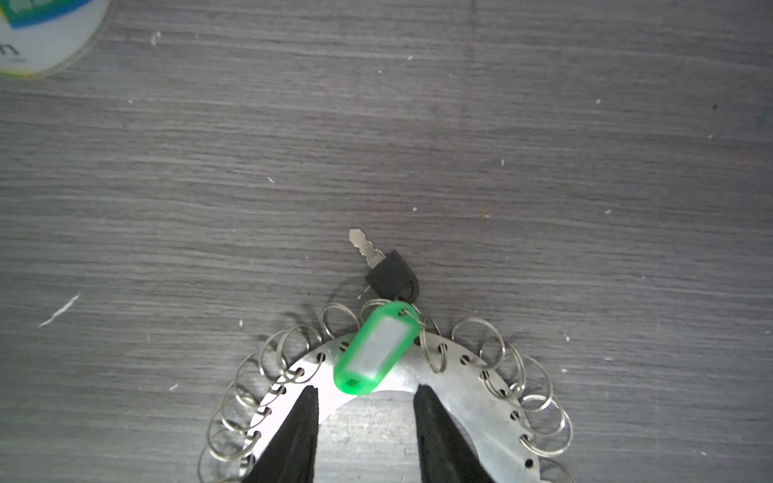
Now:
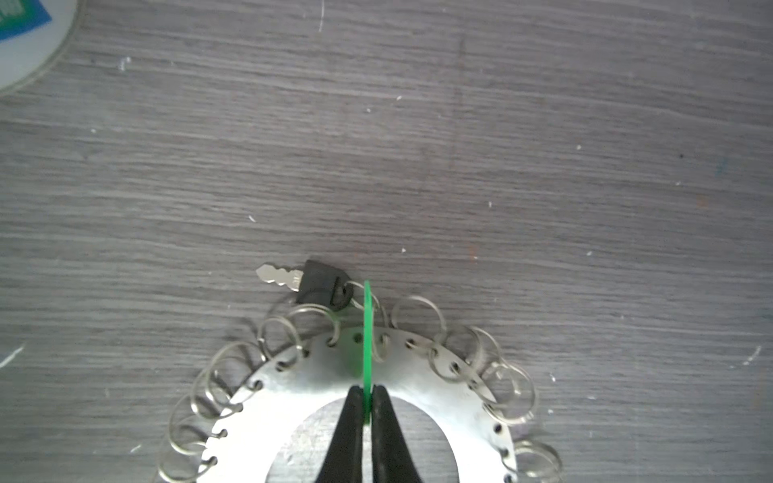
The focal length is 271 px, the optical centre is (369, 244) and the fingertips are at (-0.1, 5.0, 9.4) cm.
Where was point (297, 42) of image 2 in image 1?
[311, 7]
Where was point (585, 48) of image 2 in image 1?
out of view
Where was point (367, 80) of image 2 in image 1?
[379, 42]
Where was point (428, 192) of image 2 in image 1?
[439, 151]
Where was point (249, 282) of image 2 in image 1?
[268, 239]
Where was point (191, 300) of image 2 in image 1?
[218, 256]
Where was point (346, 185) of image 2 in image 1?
[358, 146]
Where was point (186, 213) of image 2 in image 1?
[212, 176]
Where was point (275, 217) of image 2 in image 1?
[292, 178]
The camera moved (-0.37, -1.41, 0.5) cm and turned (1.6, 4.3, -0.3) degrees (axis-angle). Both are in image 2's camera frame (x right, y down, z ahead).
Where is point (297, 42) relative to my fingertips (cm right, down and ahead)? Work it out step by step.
Match in image 1: (311, 7)
Lens distortion: small, but non-square pixels can throw off triangulation
Estimated depth ≈ 11.5 cm
Right of the camera ≈ -3.0 cm
Down from the camera ≈ -8.1 cm
Offset = (right, down, depth) − fingertips = (-3.0, -8.1, 11.5) − (-0.1, 5.0, 9.4) = (-2.9, -13.1, 2.1) cm
Would the fingertips close on that exact spot? no
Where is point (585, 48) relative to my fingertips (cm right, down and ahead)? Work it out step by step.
Match in image 1: out of view, so can't triangulate
Estimated depth ≈ 12.7 cm
Right of the camera ≈ 10.2 cm
Down from the camera ≈ -8.7 cm
Offset = (right, down, depth) − fingertips = (10.2, -8.7, 12.7) − (-0.1, 5.0, 9.4) = (10.3, -13.7, 3.3) cm
Would the fingertips close on that exact spot? no
